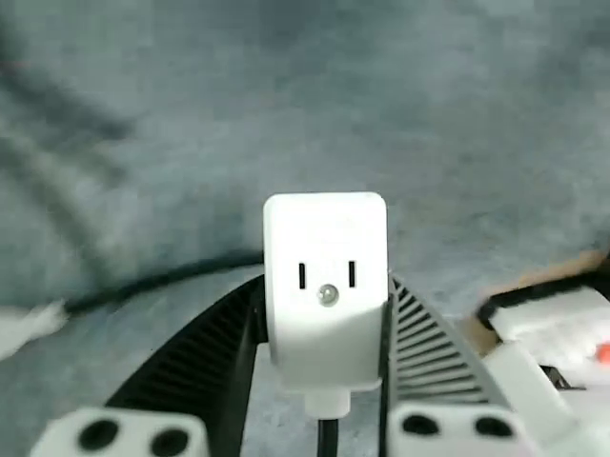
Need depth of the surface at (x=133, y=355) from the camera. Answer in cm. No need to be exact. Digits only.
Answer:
21
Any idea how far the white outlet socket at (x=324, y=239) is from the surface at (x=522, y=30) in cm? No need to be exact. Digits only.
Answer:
11
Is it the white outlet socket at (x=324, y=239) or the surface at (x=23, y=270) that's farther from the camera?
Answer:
surface at (x=23, y=270)
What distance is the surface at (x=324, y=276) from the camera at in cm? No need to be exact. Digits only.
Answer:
11
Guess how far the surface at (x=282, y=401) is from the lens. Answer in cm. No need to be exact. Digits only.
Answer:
25
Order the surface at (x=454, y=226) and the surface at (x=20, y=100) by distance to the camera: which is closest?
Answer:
surface at (x=20, y=100)
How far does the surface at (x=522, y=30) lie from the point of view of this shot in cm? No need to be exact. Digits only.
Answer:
15
